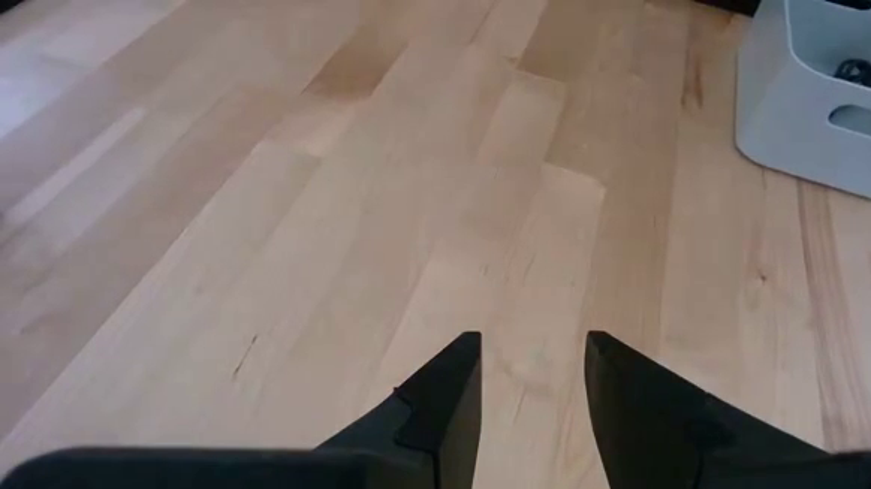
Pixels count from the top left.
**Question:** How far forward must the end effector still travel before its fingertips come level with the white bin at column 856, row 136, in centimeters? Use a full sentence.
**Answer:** The along-axis distance from the fingertips to the white bin at column 856, row 136 works out to 24.2 centimeters.

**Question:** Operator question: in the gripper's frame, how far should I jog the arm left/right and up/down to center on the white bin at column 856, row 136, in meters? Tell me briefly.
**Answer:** Move 0.243 meters to the right and 0.032 meters up.

